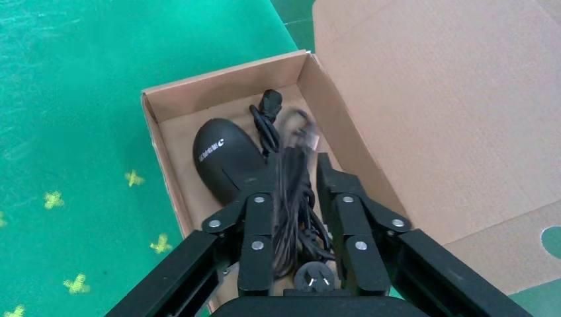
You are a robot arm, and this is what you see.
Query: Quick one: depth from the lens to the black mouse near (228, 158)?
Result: roughly 26.4 cm
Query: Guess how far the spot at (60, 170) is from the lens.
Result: roughly 27.3 cm
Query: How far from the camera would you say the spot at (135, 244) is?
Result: roughly 26.3 cm
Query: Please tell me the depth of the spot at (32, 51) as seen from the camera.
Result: roughly 31.7 cm
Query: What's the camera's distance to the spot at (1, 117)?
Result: roughly 28.0 cm
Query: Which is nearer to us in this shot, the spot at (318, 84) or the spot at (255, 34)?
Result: the spot at (318, 84)
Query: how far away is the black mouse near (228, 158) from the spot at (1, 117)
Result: roughly 23.0 cm
